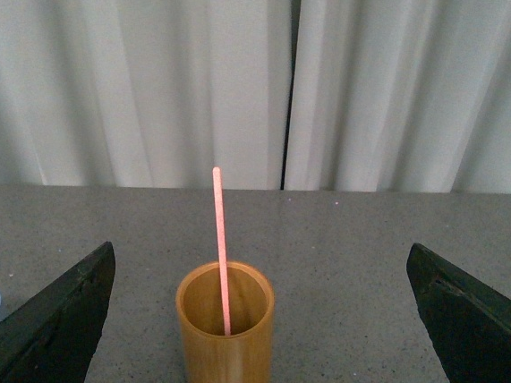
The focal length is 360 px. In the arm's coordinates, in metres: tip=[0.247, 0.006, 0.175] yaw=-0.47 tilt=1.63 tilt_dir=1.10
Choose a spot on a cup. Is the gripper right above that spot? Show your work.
Cup: pixel (217, 358)
Where the gripper would land: below the image
Gap right in the image: about -0.018 m
Gap up in the image: about 0.093 m
Image right, in the arm's axes = (cos(yaw), sin(yaw)) = (cos(-0.47), sin(-0.47)) = (0.892, -0.453)
Image up, in the arm's axes = (-sin(yaw), cos(yaw)) = (0.453, 0.892)
Move = gap right * image right + gap up * image up = -0.018 * (0.892, -0.453) + 0.093 * (0.453, 0.892) = (0.026, 0.091) m
New position = tip + move = (0.247, 0.006) + (0.026, 0.091) = (0.273, 0.097) m
Length of the move = sqrt(0.026^2 + 0.091^2) = 0.095 m
Lined up (within 0.02 m)? 0.095 >= 0.02, so no
